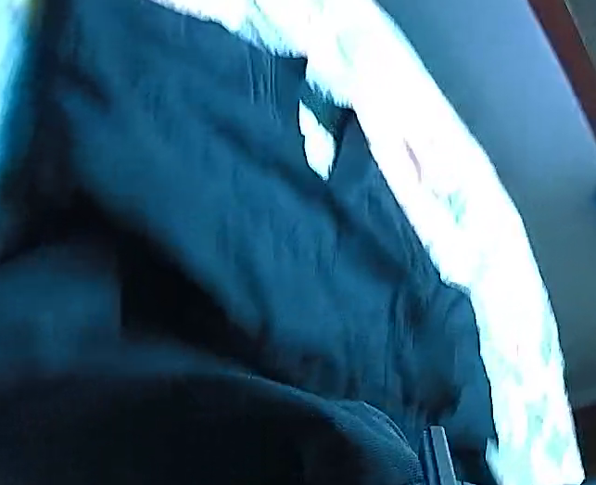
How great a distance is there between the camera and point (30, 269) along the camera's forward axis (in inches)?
7.95

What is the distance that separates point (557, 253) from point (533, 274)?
0.60m

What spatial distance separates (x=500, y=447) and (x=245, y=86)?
45.1cm

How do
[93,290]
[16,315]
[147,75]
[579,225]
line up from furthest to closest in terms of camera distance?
[579,225] → [147,75] → [93,290] → [16,315]

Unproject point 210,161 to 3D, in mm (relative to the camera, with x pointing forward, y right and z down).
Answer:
(314, -49, -45)

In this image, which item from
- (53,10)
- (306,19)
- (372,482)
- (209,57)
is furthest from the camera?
(306,19)

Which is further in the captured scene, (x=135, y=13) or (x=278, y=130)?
(x=278, y=130)

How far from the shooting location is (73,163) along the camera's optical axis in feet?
0.71

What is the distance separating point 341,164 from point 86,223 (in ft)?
1.03

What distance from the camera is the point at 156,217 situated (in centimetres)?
23.2

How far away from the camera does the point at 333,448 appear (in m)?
0.09

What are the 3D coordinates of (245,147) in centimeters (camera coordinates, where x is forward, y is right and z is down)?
(36.6, -3.5, -6.1)

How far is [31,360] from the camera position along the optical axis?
0.581 feet

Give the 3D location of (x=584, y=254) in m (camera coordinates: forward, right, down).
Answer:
(1.494, 0.811, 0.021)

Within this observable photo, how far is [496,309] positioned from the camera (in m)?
0.73

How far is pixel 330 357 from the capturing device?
33.6 centimetres

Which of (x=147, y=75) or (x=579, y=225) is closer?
(x=147, y=75)

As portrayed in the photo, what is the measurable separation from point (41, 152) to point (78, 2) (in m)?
0.10

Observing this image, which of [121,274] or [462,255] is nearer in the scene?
[121,274]

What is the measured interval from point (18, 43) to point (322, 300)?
0.24 m

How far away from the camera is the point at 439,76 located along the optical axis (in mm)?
1035

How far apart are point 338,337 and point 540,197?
1116mm

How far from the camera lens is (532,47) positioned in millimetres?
983
